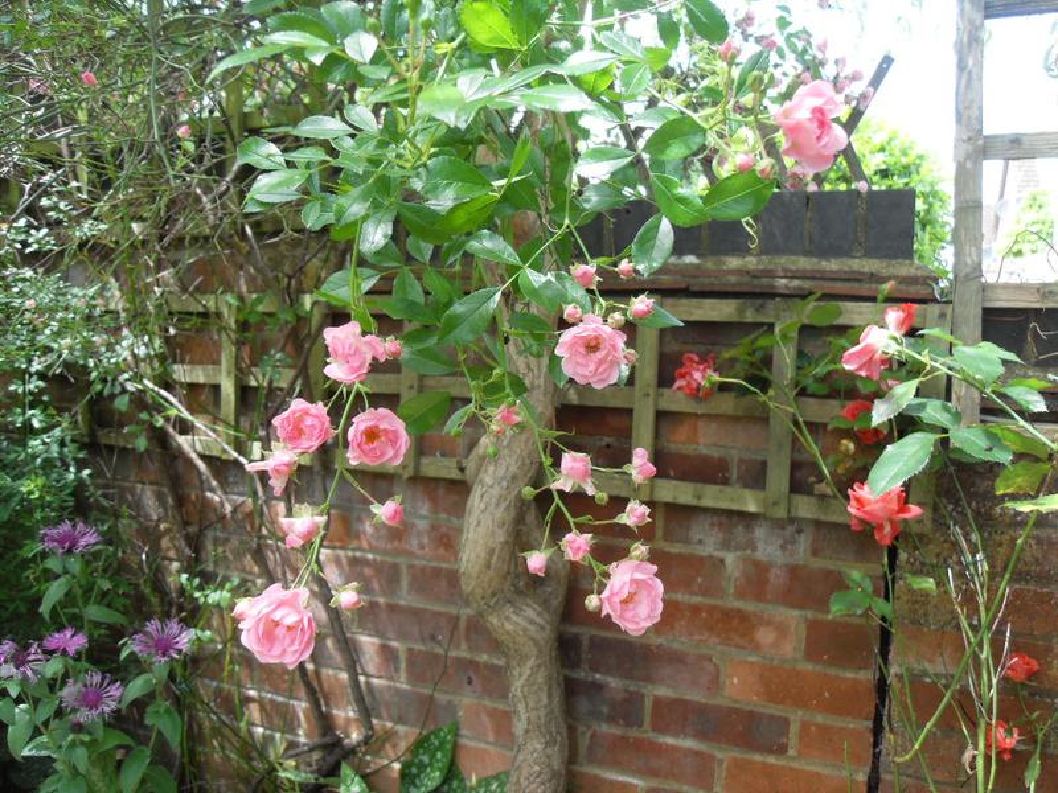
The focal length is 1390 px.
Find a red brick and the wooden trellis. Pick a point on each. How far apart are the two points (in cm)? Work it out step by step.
Red brick: at (800, 689), depth ≈ 195.3 cm
Wooden trellis: at (578, 394), depth ≈ 205.0 cm
Difference in the image plane ≈ 51.9 cm
Depth difference = 205.0 − 195.3 = 9.7 cm
Straight-line distance = √(difference in the image plane² + depth difference²) = √(51.9² + 9.7²) = 52.8 cm
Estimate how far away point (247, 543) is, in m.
2.413
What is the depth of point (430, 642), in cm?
223.5
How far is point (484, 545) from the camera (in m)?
1.951
